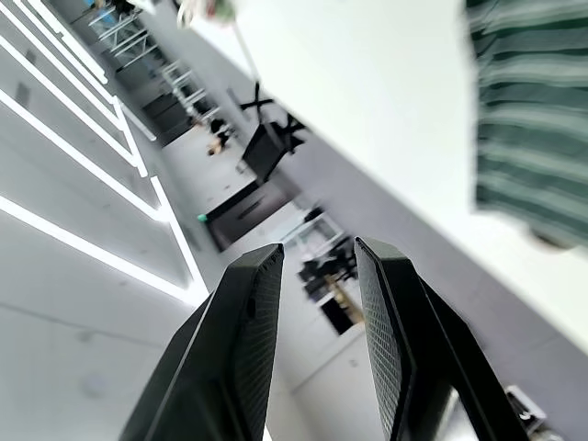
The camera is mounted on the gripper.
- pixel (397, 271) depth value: 6.9 cm
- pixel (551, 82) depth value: 19.7 cm
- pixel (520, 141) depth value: 24.3 cm
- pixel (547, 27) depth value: 17.8 cm
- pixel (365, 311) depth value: 8.4 cm
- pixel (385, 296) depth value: 6.4 cm
